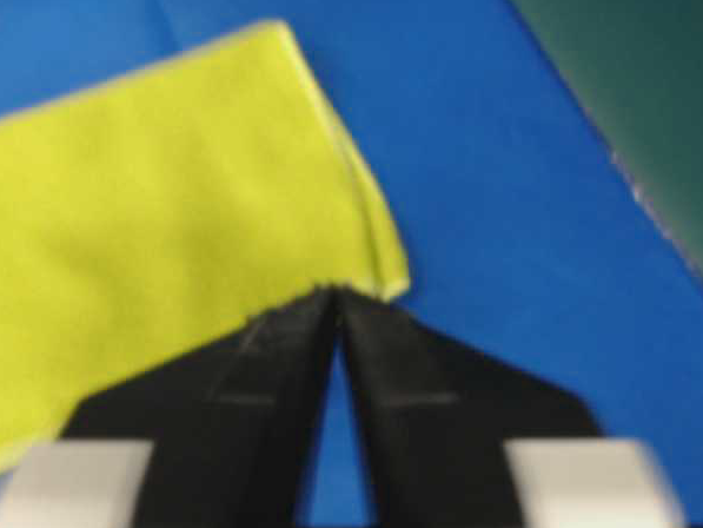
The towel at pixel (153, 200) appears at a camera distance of 34.6 centimetres.
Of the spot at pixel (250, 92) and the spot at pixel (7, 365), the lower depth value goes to the spot at pixel (7, 365).
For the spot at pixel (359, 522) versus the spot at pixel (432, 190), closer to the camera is the spot at pixel (359, 522).
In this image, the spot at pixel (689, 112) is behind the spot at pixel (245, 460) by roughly 29.7 centimetres.
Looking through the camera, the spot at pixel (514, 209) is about 34.9 centimetres away.
